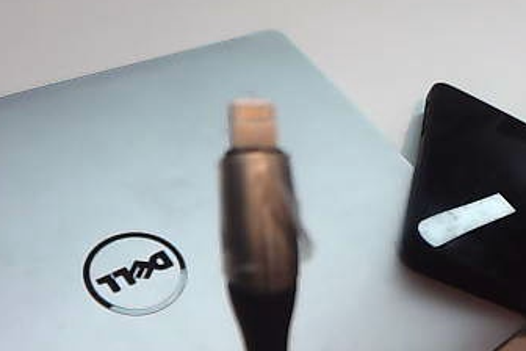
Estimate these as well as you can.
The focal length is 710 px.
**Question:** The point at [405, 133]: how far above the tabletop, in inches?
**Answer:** 0.0

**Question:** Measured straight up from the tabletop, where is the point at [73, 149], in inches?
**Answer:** 0.8

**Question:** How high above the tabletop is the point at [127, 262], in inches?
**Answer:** 0.8

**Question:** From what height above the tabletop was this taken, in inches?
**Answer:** 10.7

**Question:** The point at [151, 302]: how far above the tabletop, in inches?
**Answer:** 0.8

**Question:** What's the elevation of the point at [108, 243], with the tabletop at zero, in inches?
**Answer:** 0.8

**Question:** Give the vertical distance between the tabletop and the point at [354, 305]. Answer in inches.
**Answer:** 0.8

